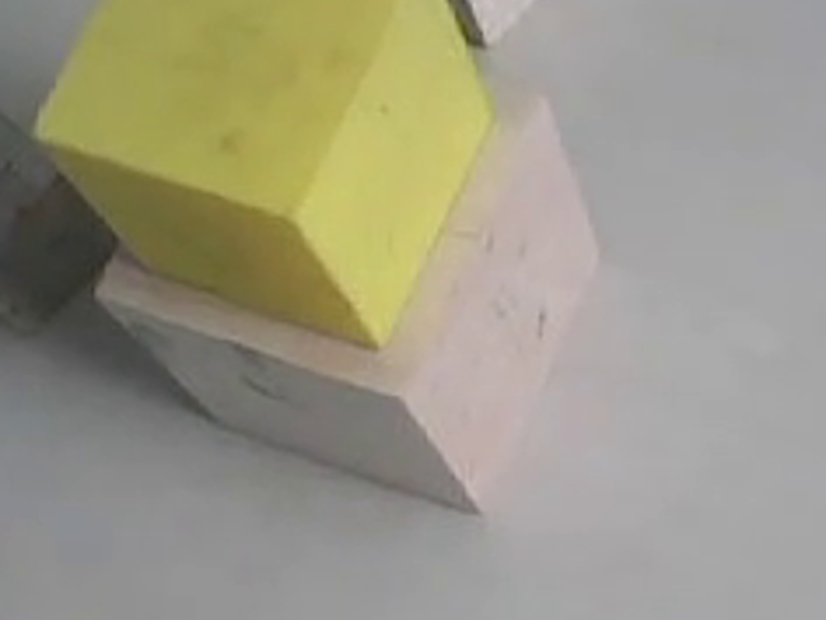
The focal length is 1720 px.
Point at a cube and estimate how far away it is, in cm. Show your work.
Location: (274, 113)
Edge pixels: (92, 17), (458, 193)
Apparent size = sqrt((458 - 92)^2 + (193 - 17)^2) = 406 px
True size: about 8.2 cm
Distance from the camera = focal length * true size / apparent size = 1720 * 8.2 / 406 = 34.7 cm
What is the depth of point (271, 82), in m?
0.324
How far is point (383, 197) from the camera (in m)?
0.345
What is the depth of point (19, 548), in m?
0.467
